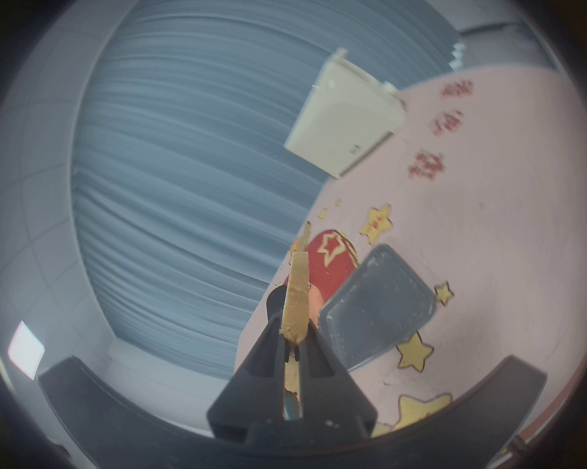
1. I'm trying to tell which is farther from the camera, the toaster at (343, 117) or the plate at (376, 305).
It would be the toaster.
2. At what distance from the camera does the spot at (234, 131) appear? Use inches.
About 30.2 inches from the camera.
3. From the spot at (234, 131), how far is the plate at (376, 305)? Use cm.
About 99.1 centimetres apart.
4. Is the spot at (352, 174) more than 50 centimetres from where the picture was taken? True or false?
false
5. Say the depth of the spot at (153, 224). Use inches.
I'd say 36.4 inches.
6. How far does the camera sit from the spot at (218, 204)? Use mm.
That's 931 millimetres.
